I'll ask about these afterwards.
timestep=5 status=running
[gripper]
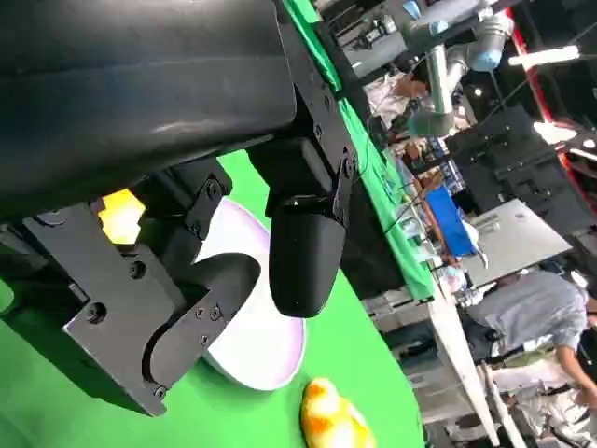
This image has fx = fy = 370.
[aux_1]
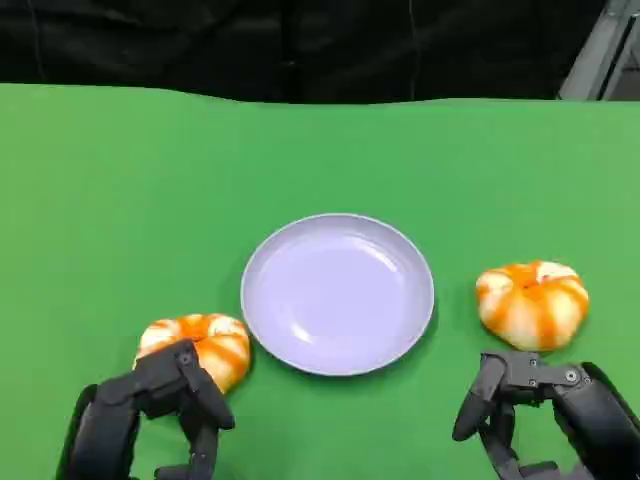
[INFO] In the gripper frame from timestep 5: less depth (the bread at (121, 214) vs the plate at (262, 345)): The bread.
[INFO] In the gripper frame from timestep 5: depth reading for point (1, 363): 17.8 centimetres.
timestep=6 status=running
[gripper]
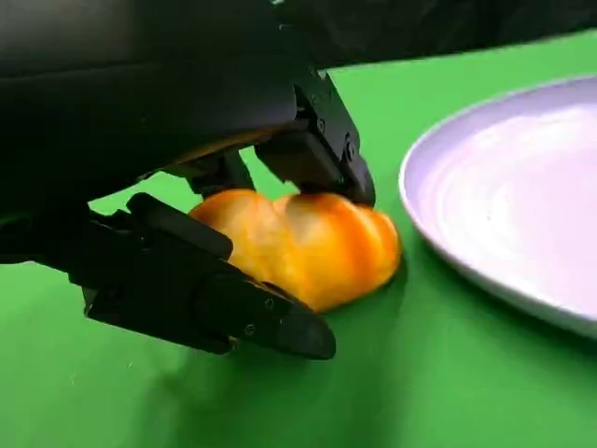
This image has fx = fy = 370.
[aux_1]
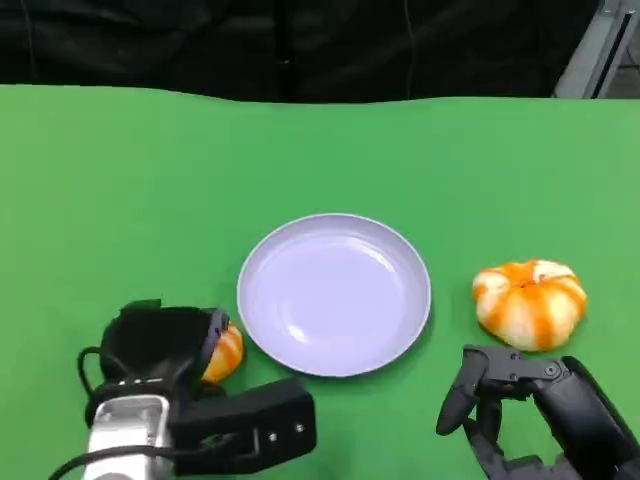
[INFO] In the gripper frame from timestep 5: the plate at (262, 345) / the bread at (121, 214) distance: 18.4 centimetres.
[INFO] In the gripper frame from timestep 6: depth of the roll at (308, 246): 12.9 centimetres.
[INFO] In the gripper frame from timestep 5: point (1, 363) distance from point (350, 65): 151.3 centimetres.
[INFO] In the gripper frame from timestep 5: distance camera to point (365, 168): 105.4 centimetres.
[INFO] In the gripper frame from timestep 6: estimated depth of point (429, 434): 10.3 centimetres.
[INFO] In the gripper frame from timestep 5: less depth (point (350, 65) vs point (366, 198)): Point (366, 198).
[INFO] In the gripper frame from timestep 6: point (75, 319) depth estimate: 19.7 centimetres.
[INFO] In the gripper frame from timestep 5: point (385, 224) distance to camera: 107.0 centimetres.
